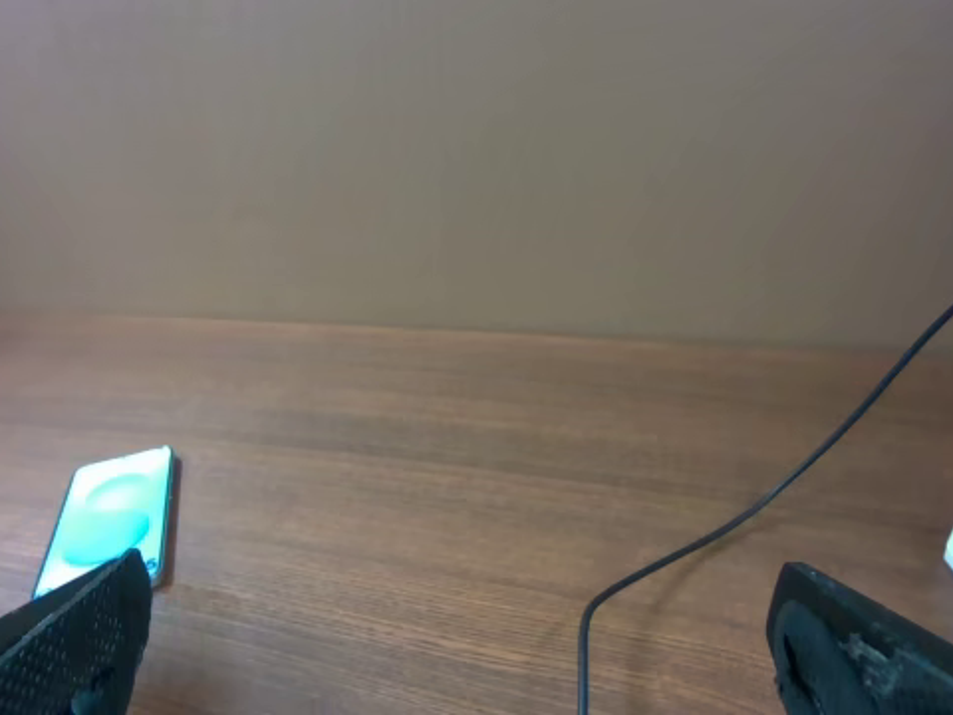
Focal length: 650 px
**Question:** Is the phone on the gripper's right or left side?
**Answer:** My answer: left.

**Question:** Would the phone remain out ahead of the end effector after it moves 18cm forward?
**Answer:** yes

